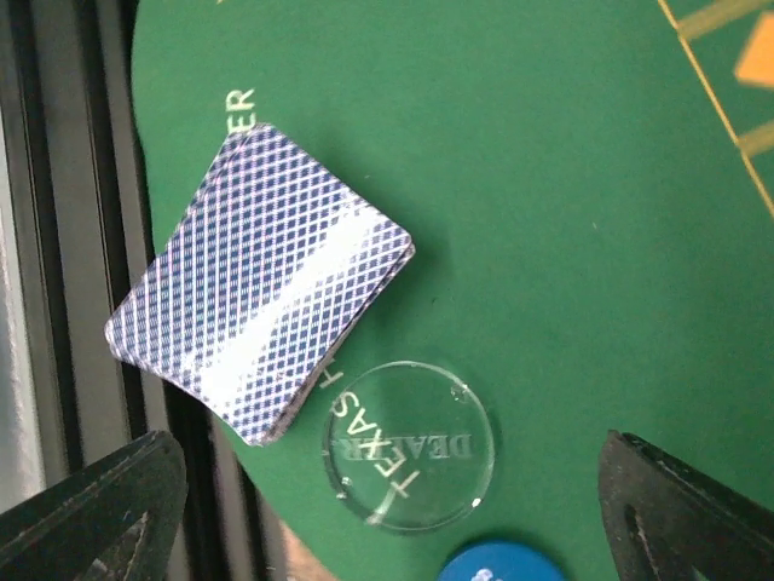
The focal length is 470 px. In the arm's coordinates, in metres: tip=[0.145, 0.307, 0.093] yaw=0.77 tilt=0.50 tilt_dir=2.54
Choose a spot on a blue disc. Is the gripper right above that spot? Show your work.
Blue disc: pixel (487, 562)
Where the gripper would land: (415, 395)
Error right in the image ≈ 0.025 m
Error up in the image ≈ -0.056 m
Image right, in the arm's axes = (cos(yaw), sin(yaw)) = (cos(0.77), sin(0.77)) = (0.718, 0.696)
Image up, in the arm's axes = (-sin(yaw), cos(yaw)) = (-0.696, 0.718)
Move = error right × image right + error up × image up = 0.025 × (0.718, 0.696) + (-0.056) × (-0.696, 0.718) = (0.057, -0.023) m
Goal = tip + move = (0.145, 0.307) + (0.057, -0.023) = (0.202, 0.284) m
Length of the move = √(0.057² + (-0.023)²) = 0.061 m
Lined up (within 0.02 m)? 0.061 ≥ 0.02, so no
